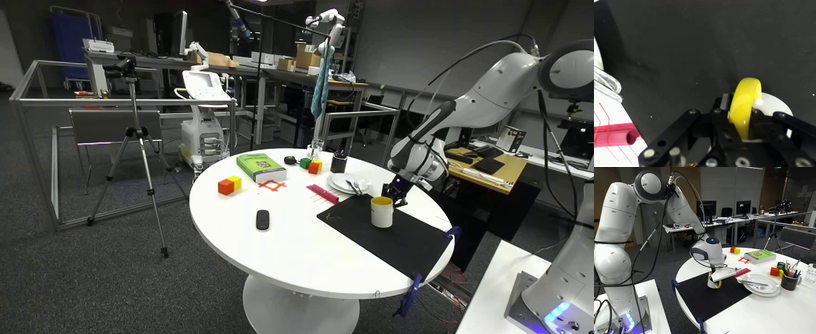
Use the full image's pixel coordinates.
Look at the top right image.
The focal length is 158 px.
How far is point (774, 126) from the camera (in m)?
0.098
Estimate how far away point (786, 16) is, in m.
0.158
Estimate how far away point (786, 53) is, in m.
0.174
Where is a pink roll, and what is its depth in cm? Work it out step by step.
Position in the image: (598, 140)
Edge pixels: (601, 125), (603, 146)
Apparent span = sqrt((603 - 601)^2 + (146 - 125)^2) = 21 px
True span ≈ 4.2 cm
Depth = focal length * true span / apparent span = 158 * 4.2 / 21 = 31.6 cm
